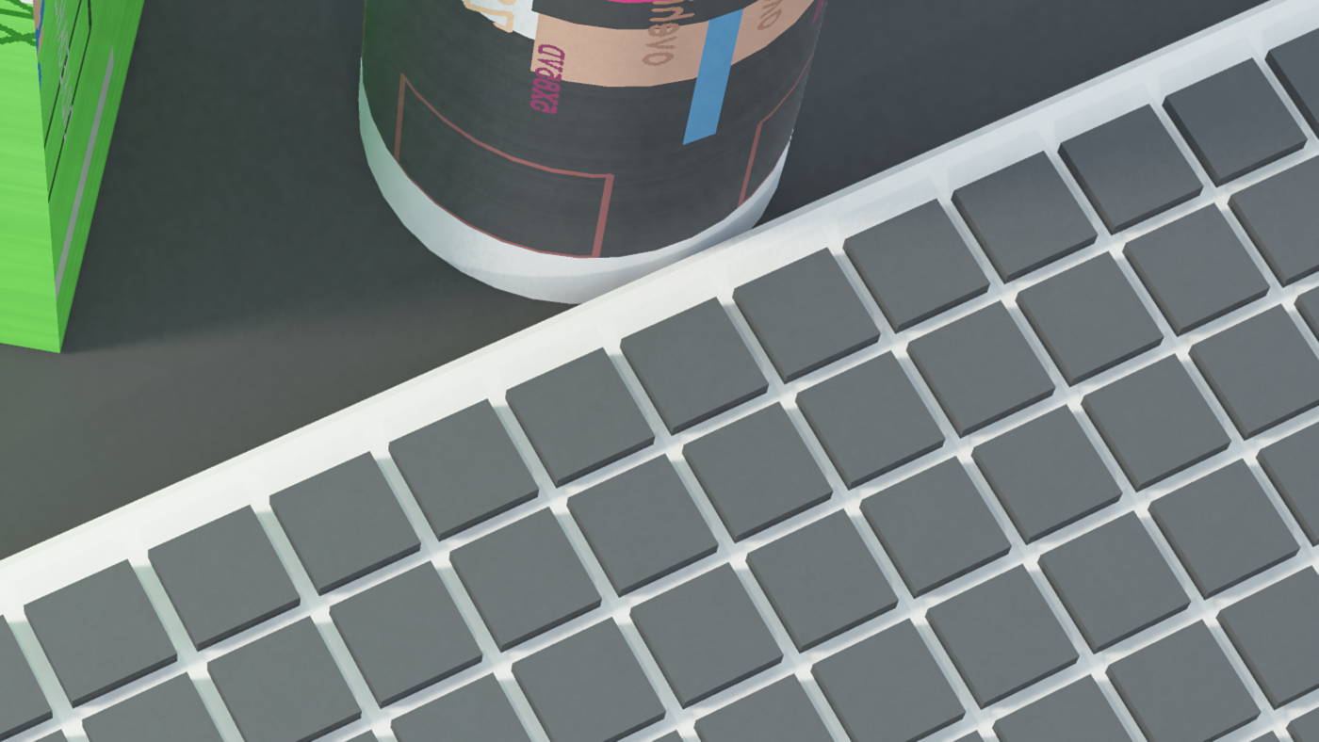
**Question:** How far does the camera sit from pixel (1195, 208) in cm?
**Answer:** 61.0 cm

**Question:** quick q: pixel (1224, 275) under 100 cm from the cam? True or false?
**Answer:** True

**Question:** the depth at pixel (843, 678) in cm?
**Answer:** 56.7 cm

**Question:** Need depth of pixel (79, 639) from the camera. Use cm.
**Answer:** 55.8 cm

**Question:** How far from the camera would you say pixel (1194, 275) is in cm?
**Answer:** 60.1 cm

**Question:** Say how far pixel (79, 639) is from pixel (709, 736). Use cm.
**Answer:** 8.9 cm

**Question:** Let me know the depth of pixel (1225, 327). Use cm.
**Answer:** 60.1 cm

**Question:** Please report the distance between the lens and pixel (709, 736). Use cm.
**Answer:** 56.1 cm

